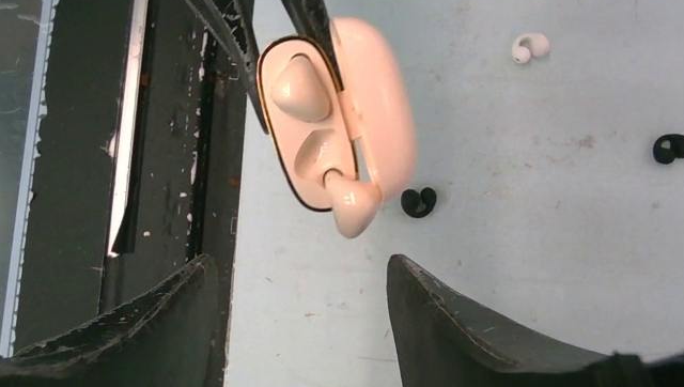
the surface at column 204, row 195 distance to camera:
34 cm
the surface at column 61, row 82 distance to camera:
33 cm
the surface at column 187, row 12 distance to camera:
35 cm
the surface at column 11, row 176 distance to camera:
32 cm
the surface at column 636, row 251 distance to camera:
37 cm
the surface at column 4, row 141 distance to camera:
32 cm
